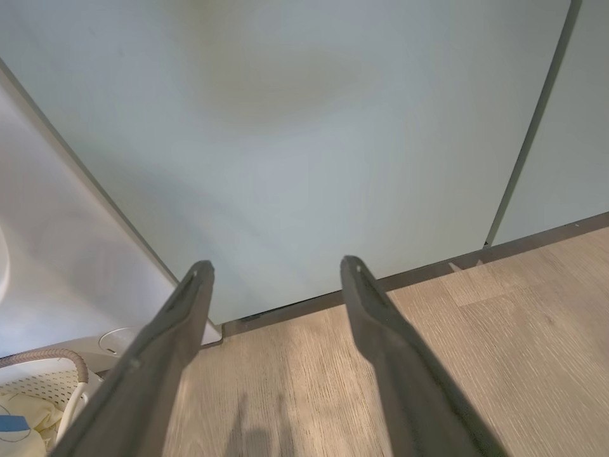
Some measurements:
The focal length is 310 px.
> Check: the pale green cabinet doors near (285,127) nearer than 530 millimetres to camera?
Yes
> Tell me whether the spot at (236,102) is closer to the camera than the spot at (58,362).
Yes
> what depth is the spot at (469,131) at
(Unit: mm) Roughly is fine.
Approximately 318 millimetres
> please estimate depth for the spot at (604,426)
(Unit: mm) Roughly is fine.
Approximately 379 millimetres
> How far away from the viewer does the spot at (11,188) sit, in mm? Roughly is fine.
Approximately 232 millimetres
> How far does the camera sit from the spot at (438,128), in mm? Roughly is fine.
Approximately 306 millimetres
> how far away is the spot at (325,390) from the camera in this shot
(Unit: mm) Roughly is fine.
Approximately 458 millimetres
> Straight-line distance, the spot at (604,426) to the pale green cabinet doors near (285,127), in mm? Roughly is fine.
Approximately 514 millimetres
